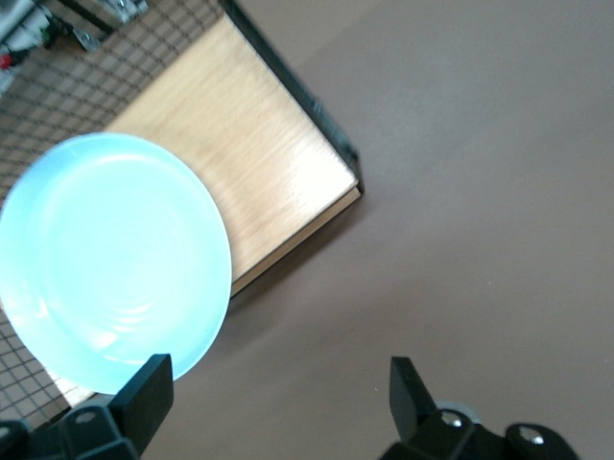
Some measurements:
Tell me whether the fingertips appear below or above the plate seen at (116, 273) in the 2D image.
The fingertips appear below the plate seen at (116, 273) in the 2D image.

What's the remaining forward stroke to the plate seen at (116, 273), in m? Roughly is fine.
0.12 meters forward.

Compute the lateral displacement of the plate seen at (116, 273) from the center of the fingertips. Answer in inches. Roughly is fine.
For the plate seen at (116, 273): 5 inches to the left.

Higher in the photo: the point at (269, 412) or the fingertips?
The fingertips are higher in the photo.

